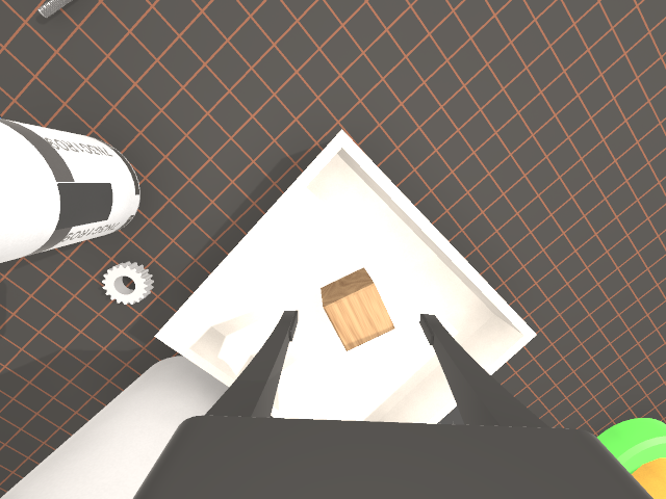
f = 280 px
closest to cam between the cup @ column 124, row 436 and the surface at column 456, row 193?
The cup @ column 124, row 436
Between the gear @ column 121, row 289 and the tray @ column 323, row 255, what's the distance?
Approximately 12.2 centimetres
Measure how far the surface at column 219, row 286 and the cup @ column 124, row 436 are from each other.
Approximately 8.1 centimetres
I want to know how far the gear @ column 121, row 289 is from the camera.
Approximately 16.8 centimetres
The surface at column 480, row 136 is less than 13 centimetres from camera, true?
No
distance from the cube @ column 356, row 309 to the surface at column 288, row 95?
Approximately 12.3 centimetres
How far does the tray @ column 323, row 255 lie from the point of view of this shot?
Approximately 17.5 centimetres
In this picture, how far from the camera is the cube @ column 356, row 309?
Approximately 15.3 centimetres
